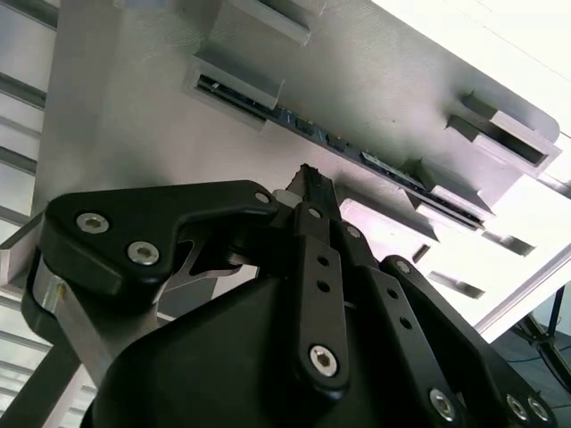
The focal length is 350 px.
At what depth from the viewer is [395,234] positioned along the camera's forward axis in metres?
0.18

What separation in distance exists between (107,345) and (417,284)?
0.09 m

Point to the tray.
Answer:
(135, 107)

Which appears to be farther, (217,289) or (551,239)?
(217,289)

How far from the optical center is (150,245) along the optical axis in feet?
0.26

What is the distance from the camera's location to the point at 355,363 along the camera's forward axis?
0.08 metres

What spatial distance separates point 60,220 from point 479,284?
0.22 metres

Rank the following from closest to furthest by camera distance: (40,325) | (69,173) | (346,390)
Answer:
1. (346,390)
2. (40,325)
3. (69,173)

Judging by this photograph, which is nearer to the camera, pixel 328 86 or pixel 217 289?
pixel 328 86

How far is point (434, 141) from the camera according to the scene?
16.2 centimetres

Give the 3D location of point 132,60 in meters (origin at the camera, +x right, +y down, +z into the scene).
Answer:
(-0.065, -0.064, 0.150)

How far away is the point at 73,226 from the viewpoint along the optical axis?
0.240 feet

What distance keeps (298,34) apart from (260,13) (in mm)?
14

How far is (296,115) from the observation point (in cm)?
15.5

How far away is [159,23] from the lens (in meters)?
0.14

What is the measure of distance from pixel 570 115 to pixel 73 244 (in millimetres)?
201

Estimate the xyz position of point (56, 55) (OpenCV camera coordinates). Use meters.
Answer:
(-0.098, -0.067, 0.150)

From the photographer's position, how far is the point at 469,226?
15.7 centimetres
